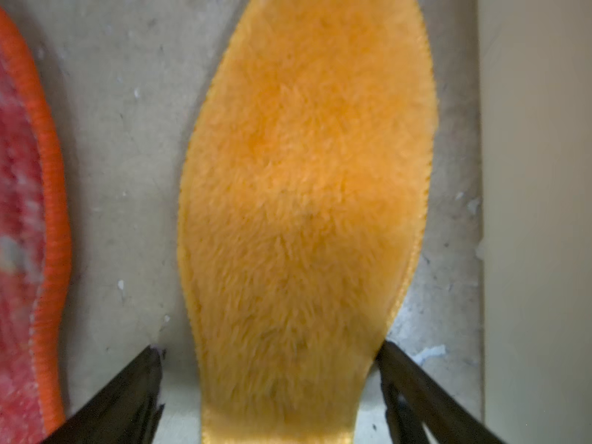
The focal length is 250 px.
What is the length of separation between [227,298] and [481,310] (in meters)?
0.095

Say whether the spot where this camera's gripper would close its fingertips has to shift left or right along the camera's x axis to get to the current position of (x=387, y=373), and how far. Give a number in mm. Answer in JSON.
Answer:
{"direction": "right", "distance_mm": 41}

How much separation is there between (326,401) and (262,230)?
0.205 feet

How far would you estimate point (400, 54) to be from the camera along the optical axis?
0.073 m

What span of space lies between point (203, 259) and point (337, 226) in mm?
44

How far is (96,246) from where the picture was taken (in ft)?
0.273

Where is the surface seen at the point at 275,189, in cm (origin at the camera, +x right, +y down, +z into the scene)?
(-0.7, -0.9, 7.7)

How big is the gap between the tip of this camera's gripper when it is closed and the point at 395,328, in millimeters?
47

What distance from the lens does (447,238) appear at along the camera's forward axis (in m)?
0.095

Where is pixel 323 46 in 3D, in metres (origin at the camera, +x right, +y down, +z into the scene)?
(0.007, -0.047, 0.071)

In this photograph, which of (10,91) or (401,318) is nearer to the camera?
(10,91)

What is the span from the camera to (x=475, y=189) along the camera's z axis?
0.302 ft

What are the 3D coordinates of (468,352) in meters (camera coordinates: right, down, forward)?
(0.066, 0.048, 0.104)

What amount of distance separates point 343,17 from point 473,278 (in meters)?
0.094

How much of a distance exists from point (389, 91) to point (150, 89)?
0.244ft

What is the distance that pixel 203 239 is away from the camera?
0.256ft

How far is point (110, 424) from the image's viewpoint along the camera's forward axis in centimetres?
6.3

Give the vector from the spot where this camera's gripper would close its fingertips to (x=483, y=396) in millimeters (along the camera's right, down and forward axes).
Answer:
(83, 16, 12)

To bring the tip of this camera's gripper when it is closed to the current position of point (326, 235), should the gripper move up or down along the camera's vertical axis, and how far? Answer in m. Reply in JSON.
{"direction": "up", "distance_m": 0.045}

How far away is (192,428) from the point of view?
0.100 m

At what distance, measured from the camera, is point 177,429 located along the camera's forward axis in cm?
10.0

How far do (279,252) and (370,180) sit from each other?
35 millimetres

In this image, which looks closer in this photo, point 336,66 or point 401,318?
point 336,66

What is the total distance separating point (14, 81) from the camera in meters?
0.064
